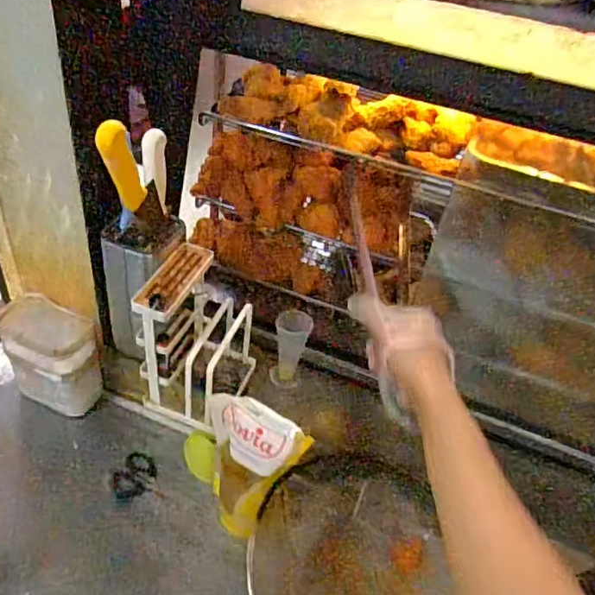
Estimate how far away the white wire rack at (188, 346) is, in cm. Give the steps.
Opposite edges: (185, 241), (208, 432)
Physical span ≈ 27.5 cm
Span in the image = √((208 - 185)² + (432 - 241)²) = 192 px
Focal length ≈ 550 px
Depth = focal length · physical span / span in the image = 550 · 27.5 / 192 = 78.8 cm
